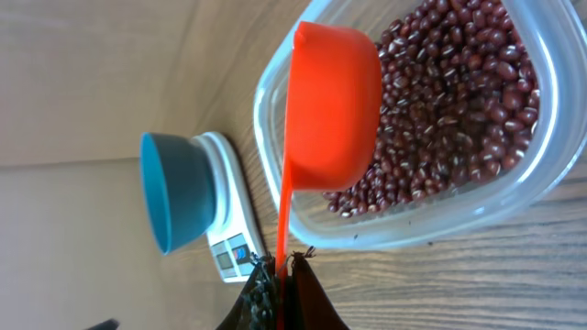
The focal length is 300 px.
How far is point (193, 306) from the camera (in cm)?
72.8
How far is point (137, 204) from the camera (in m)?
1.093
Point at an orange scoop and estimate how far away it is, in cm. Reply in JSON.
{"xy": [335, 73], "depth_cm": 8.9}
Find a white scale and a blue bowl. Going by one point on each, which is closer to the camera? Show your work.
White scale: pixel (235, 241), depth ≈ 40.0 cm
Blue bowl: pixel (176, 173), depth ≈ 34.5 cm
Depths: 34.5 < 40.0
Closer: blue bowl
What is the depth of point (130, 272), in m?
1.036
